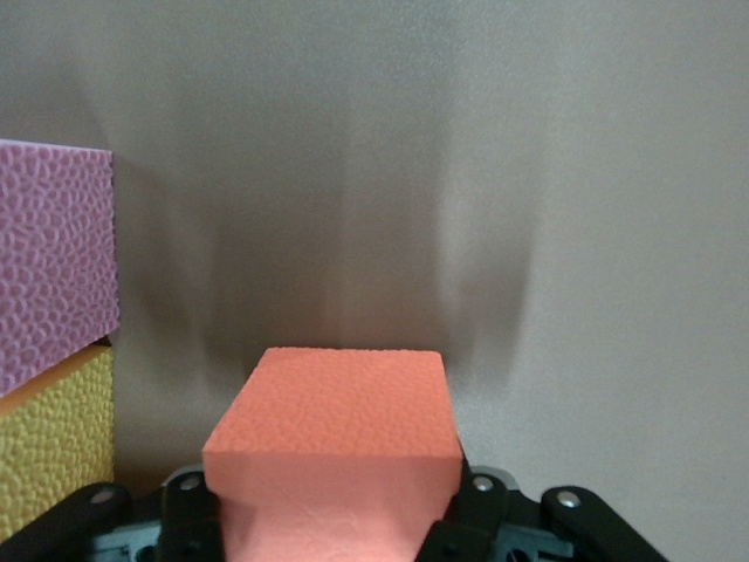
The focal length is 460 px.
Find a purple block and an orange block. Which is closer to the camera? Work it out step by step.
Purple block: at (59, 274), depth ≈ 12.6 cm
Orange block: at (334, 456), depth ≈ 10.0 cm
Depths: 10.0 < 12.6
Answer: orange block
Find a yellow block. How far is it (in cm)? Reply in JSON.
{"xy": [55, 418], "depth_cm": 13.5}
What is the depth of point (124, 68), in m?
0.14
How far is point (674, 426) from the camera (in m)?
0.17
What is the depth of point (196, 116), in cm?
14.2
